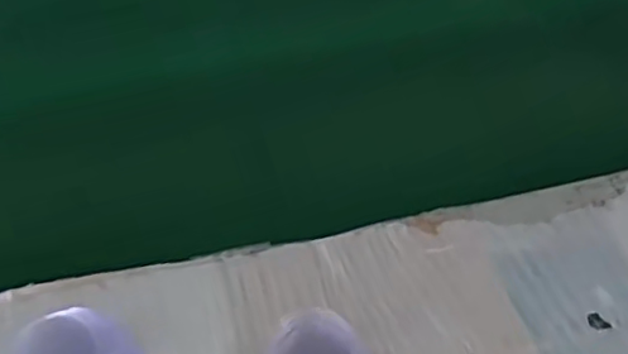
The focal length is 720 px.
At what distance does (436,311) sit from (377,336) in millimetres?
38

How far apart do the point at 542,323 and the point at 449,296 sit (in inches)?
2.11

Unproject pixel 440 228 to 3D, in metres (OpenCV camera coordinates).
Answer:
(0.077, 0.031, 0.435)

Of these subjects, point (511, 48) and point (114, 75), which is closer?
point (114, 75)

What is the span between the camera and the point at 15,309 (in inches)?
15.50

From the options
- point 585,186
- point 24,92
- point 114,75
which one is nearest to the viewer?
point 585,186

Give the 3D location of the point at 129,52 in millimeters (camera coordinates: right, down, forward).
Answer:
(-203, -137, 808)

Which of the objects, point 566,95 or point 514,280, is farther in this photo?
point 566,95

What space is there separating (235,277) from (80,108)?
0.431 m

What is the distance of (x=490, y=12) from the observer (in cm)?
110.2

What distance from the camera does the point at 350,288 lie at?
406 millimetres

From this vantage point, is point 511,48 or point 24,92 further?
point 511,48

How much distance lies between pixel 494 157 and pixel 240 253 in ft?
2.896

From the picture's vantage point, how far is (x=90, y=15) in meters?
0.773

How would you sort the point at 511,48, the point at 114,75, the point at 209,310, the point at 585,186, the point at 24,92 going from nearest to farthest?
the point at 209,310, the point at 585,186, the point at 24,92, the point at 114,75, the point at 511,48

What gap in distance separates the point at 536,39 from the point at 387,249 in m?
0.812

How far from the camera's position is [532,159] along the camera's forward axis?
1.232 metres

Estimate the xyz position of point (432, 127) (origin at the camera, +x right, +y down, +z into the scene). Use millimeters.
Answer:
(196, -82, 1189)

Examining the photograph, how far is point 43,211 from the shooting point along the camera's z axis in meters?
0.725

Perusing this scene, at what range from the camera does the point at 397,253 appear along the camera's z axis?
42.3 cm

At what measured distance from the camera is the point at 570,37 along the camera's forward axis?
3.674ft

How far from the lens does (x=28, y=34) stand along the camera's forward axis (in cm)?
72.8

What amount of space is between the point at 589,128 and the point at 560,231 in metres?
0.831
